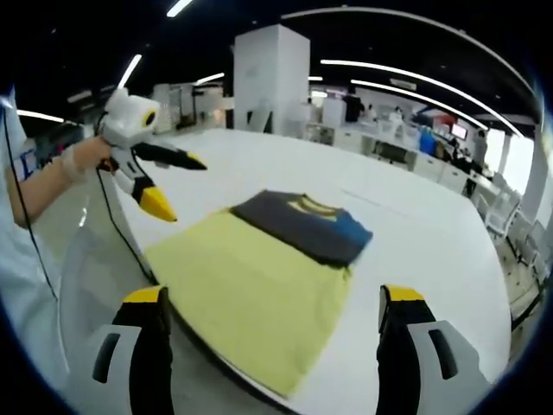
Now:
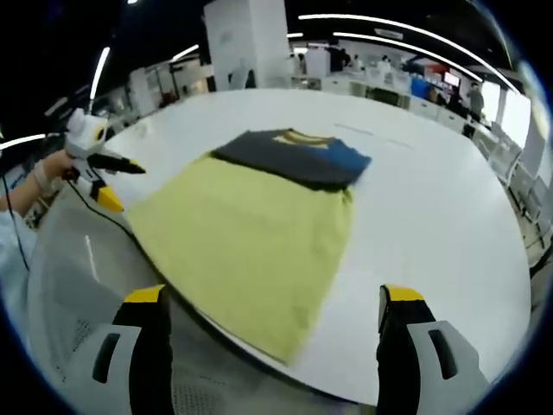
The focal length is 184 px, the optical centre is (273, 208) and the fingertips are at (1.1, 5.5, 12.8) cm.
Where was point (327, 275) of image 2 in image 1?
[325, 335]
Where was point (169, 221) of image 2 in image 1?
[190, 272]
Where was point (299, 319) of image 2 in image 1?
[298, 365]
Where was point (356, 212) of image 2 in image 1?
[354, 286]
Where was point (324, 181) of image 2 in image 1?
[330, 257]
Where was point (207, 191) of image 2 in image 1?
[226, 250]
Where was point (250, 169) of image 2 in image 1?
[265, 233]
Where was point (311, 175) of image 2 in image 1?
[319, 248]
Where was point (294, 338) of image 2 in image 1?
[294, 380]
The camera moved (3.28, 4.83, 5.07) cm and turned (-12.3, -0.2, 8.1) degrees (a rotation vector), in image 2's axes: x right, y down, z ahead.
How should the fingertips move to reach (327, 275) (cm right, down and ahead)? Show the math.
In image 1: (325, 335)
Lens distortion: too large to triangulate
Depth ≈ 18.5 cm
Right of the camera ≈ 6.0 cm
Down from the camera ≈ 7.4 cm
Offset = (right, down, depth) - fingertips = (6.0, 7.4, 18.5) - (1.1, 5.5, 12.8) = (4.9, 1.9, 5.7) cm
Would the fingertips close on that exact spot? no
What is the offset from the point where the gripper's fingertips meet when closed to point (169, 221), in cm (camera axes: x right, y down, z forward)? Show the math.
In image 1: (190, 272)
Lens distortion: too large to triangulate
Depth ≈ 26.7 cm
Right of the camera ≈ -17.0 cm
Down from the camera ≈ 2.2 cm
Offset = (right, down, depth) - fingertips = (-17.0, 2.2, 26.7) - (1.1, 5.5, 12.8) = (-18.1, -3.3, 13.9) cm
Would the fingertips close on that exact spot? no
